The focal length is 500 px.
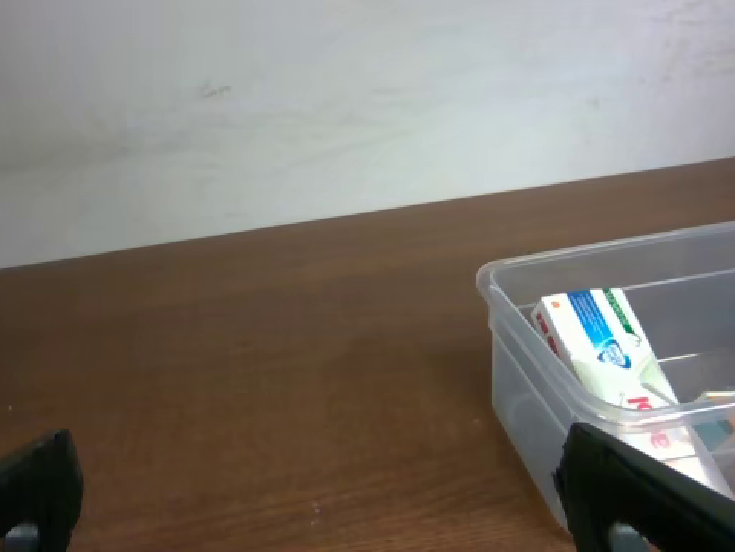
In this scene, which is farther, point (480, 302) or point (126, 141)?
point (126, 141)

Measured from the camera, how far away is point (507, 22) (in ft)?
1.820

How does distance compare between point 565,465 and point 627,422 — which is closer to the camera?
point 565,465

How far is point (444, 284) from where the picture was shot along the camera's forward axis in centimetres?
47.4

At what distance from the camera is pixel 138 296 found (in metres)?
0.489

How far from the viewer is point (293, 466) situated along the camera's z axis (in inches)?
11.87

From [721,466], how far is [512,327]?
0.102 m

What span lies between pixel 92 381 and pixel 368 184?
1.227 ft

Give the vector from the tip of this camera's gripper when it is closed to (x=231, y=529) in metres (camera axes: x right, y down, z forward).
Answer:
(-0.065, 0.106, 0.172)

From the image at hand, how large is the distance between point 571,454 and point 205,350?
35.6 cm

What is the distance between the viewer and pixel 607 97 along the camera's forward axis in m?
0.621

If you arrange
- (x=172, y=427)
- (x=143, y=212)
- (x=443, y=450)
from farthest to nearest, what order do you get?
(x=143, y=212), (x=172, y=427), (x=443, y=450)

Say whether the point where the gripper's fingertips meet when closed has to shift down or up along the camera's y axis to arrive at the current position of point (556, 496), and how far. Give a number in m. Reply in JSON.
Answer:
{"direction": "down", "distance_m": 0.078}

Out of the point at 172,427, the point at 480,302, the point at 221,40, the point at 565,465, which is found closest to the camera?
the point at 565,465

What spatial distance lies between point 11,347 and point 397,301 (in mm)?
354

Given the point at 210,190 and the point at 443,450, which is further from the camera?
the point at 210,190

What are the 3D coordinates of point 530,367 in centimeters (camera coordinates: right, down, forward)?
(7.8, 4.4, 24.7)

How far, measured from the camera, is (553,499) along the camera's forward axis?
26.5 centimetres

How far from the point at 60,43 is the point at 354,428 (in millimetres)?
470

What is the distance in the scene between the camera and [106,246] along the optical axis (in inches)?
22.74

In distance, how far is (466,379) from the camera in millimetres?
361

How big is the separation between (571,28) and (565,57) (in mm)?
30

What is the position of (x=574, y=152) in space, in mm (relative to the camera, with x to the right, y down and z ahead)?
(260, -155, 649)

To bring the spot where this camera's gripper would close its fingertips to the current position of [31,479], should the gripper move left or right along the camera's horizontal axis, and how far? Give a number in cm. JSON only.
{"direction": "left", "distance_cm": 4.5}

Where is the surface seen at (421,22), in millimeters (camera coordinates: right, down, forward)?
(57, -270, 535)

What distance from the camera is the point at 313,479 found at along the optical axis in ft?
0.962

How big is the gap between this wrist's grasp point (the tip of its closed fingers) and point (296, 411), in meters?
0.257
